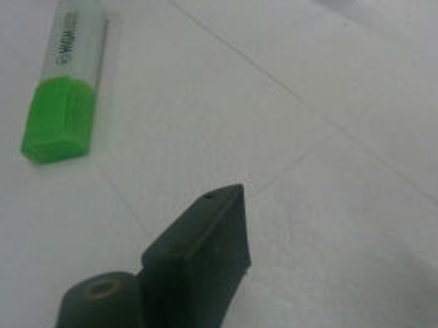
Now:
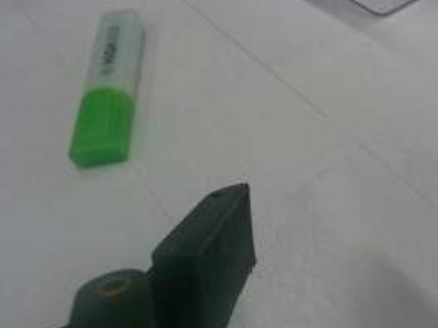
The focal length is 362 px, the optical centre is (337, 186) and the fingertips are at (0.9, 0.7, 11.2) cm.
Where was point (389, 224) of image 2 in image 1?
[370, 210]
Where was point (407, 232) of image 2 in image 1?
[390, 218]
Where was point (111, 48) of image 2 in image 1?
[69, 36]
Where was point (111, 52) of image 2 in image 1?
[69, 40]
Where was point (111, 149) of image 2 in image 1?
[70, 143]
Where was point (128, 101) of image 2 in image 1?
[87, 91]
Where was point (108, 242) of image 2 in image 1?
[68, 242]
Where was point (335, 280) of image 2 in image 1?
[314, 272]
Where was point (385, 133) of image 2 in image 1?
[365, 115]
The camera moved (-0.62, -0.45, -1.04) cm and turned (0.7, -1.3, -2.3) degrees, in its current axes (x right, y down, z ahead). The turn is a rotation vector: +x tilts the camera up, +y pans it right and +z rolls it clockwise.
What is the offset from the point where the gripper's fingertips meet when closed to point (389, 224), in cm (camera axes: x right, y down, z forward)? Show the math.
In image 1: (370, 210)
Lens distortion: small
With the camera's turn undone = (370, 210) rotated by (-0.7, 1.3, 2.3) degrees = (377, 216)
Parallax in x = 377 - 389 = -12 px
Pixels from centre = 377 - 337 = 40 px
Depth = (focal length · move right - pixels from centre · move ahead) / parallax = (362 · (-0.62) - 40 · (-1.04)) / (-12) = (-224.44 - (-41.6)) / (-12) = -182.84 / (-12) = 15.2 cm
Right of the camera = (x - centre x) · depth / focal length = (389 - 337) · 15.2 / 362 = 2.2 cm
Down from the camera = (y - centre y) · depth / focal length = (224 - 186) · 15.2 / 362 = 1.6 cm
From the fingertips = (right, down, depth) - fingertips = (2.2, 1.6, 15.2) - (0.9, 0.7, 11.2) = (1.3, 0.9, 4.0) cm
Between the fingers? no
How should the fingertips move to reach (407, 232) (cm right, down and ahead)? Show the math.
In image 1: (390, 218)
Lens distortion: small
With the camera's turn undone = (390, 218) rotated by (-0.7, 1.3, 2.3) degrees = (397, 225)
Parallax in x = 397 - 407 = -10 px
Pixels from centre = 397 - 337 = 60 px
Depth = (focal length · move right - pixels from centre · move ahead) / parallax = (362 · (-0.62) - 60 · (-1.04)) / (-10) = (-224.44 - (-62.4)) / (-10) = -162.04 / (-10) = 16.2 cm
Right of the camera = (x - centre x) · depth / focal length = (407 - 337) · 16.2 / 362 = 3.1 cm
Down from the camera = (y - centre y) · depth / focal length = (232 - 186) · 16.2 / 362 = 2.1 cm
From the fingertips = (right, down, depth) - fingertips = (3.1, 2.1, 16.2) - (0.9, 0.7, 11.2) = (2.2, 1.4, 5.0) cm
Between the fingers? no
